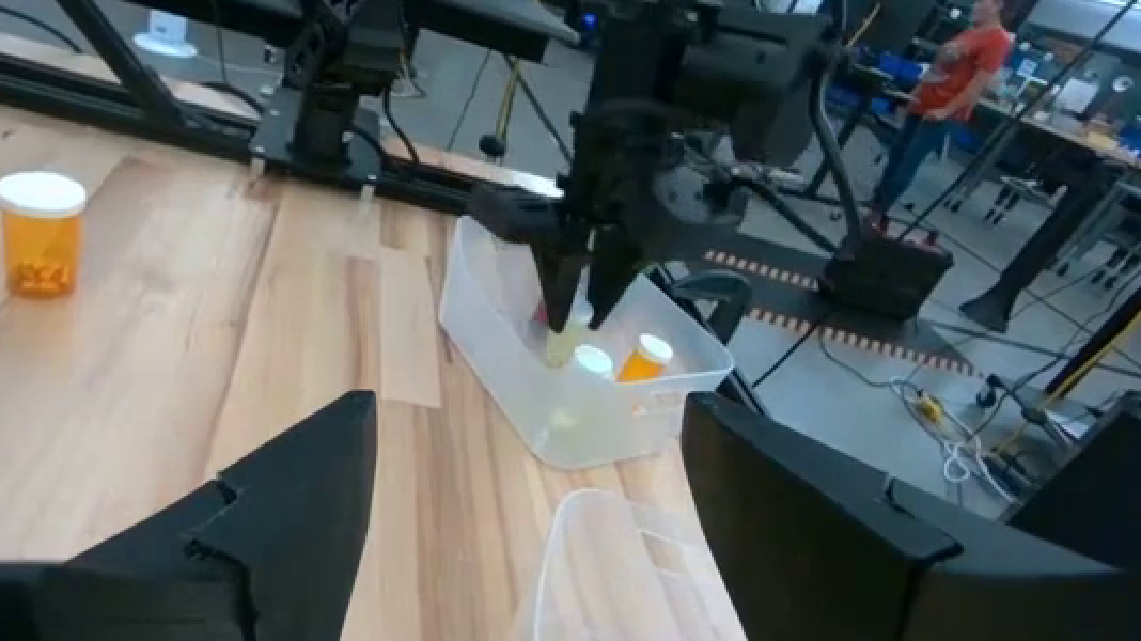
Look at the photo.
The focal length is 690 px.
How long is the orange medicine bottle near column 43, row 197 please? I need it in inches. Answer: 2.9
